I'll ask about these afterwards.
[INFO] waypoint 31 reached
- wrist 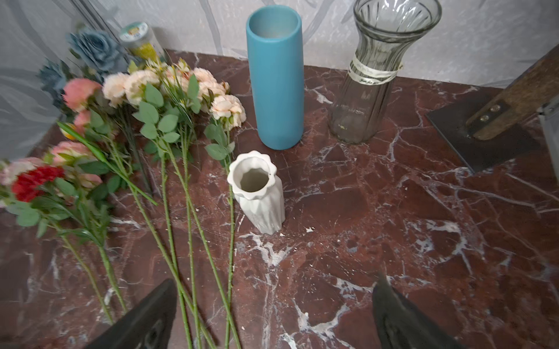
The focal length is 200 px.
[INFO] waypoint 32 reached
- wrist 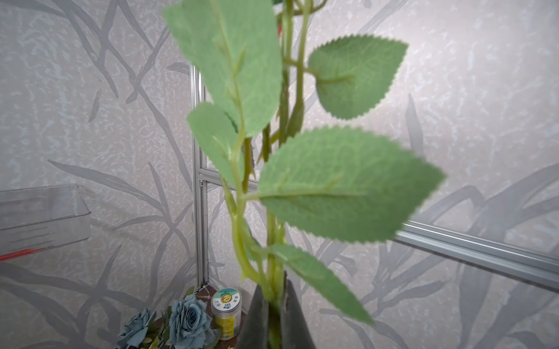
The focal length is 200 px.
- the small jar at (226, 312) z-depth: 51.6 cm
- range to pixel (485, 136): 28.3 cm
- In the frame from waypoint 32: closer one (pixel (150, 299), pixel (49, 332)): pixel (49, 332)
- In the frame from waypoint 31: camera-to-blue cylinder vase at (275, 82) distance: 28.1 cm
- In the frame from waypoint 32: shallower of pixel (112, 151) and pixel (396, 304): pixel (396, 304)
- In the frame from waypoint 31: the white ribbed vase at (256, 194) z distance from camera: 19.5 cm
